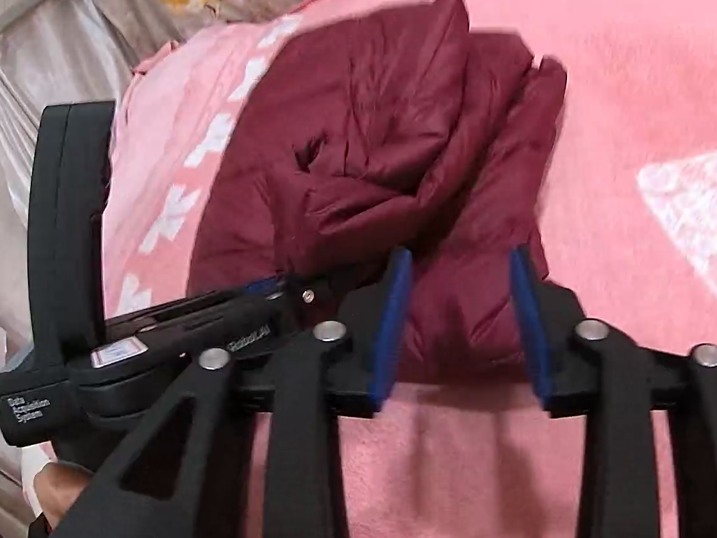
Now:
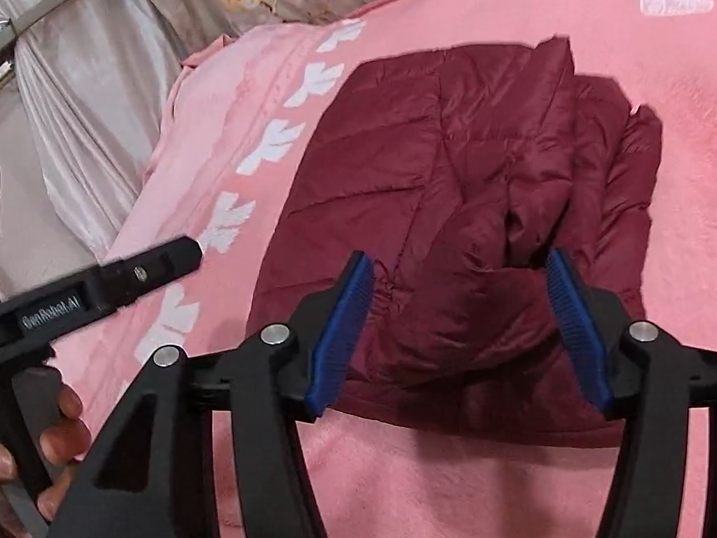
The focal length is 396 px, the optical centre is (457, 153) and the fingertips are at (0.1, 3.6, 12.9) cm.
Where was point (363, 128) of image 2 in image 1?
[282, 99]
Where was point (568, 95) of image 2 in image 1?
[457, 46]
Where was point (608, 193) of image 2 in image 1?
[500, 135]
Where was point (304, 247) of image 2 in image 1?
[232, 219]
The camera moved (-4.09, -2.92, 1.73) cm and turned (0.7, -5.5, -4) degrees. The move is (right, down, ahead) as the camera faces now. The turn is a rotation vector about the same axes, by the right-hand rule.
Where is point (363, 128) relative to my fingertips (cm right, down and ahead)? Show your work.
Same point in image 1: (282, 99)
Lens distortion: too large to triangulate
Depth: about 27.8 cm
Right of the camera = (x - centre x) * depth / focal length = (363 - 457) * 27.8 / 396 = -6.6 cm
Down from the camera = (y - centre y) * depth / focal length = (128 - 153) * 27.8 / 396 = -1.8 cm
From the fingertips = (right, down, depth) - fingertips = (-6.6, -1.8, 27.8) - (0.1, 3.6, 12.9) = (-6.7, -5.4, 14.9) cm
Would closing now pinch that exact spot? no
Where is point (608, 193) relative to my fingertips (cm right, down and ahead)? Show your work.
Same point in image 1: (500, 135)
Lens distortion: too large to triangulate
Depth: about 22.6 cm
Right of the camera: about 9.1 cm
Down from the camera: about 2.4 cm
From the fingertips = (right, down, depth) - fingertips = (9.1, 2.4, 22.6) - (0.1, 3.6, 12.9) = (9.0, -1.2, 9.7) cm
Would closing now pinch that exact spot? no
